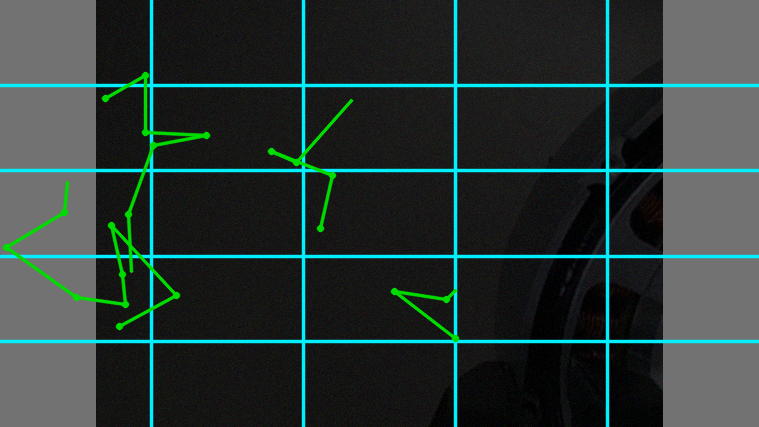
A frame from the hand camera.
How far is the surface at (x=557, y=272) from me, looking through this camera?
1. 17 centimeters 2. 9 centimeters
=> 2.
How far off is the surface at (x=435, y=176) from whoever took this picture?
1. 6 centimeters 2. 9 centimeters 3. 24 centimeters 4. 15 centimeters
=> 4.
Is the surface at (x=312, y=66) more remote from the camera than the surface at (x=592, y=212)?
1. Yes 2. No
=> 1.
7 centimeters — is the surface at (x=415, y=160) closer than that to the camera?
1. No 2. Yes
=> 1.
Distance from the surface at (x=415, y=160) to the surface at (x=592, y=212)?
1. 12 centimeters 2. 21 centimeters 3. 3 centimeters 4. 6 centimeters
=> 4.
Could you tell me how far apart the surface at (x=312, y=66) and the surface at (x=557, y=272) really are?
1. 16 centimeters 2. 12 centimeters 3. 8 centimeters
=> 3.
